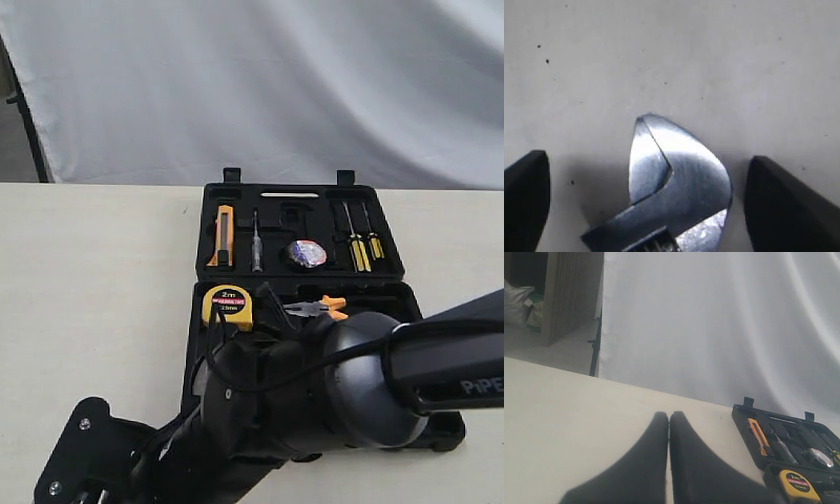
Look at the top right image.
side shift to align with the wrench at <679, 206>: right 1.1cm
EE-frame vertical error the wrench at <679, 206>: down 0.3cm
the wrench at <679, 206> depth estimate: 11.8cm
